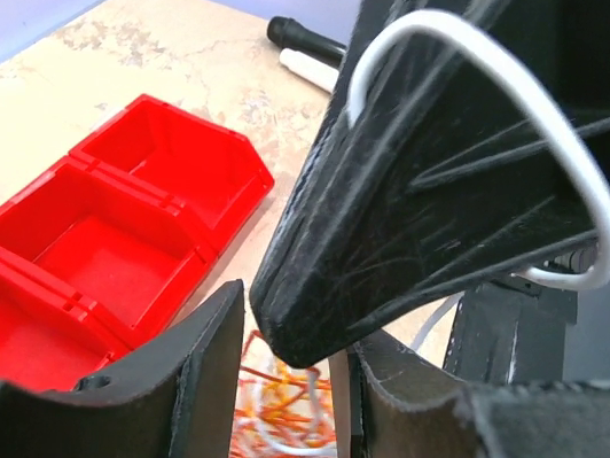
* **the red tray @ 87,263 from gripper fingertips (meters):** 0.384
